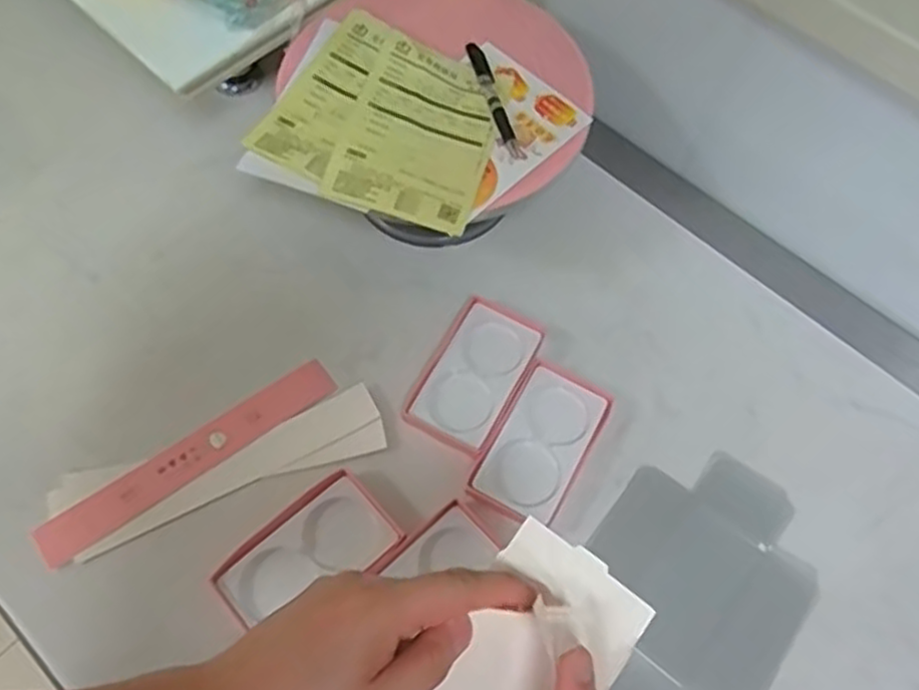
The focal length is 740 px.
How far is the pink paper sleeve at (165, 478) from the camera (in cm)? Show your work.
Edge pixels: (40, 553), (325, 368)
Physical span parallel to the image plane ≈ 30.7 cm
Apparent span = √((325 − 40)² + (553 − 368)²) = 340 px
Depth = focal length × physical span / apparent span = 740 × 30.7 / 340 = 66.8 cm
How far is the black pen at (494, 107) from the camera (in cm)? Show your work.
Edge pixels: (470, 42), (517, 158)
Physical span parallel to the image plane ≈ 11.5 cm
Apparent span = √((517 − 470)² + (158 − 42)²) = 125 px
Depth = focal length × physical span / apparent span = 740 × 11.5 / 125 = 68.1 cm
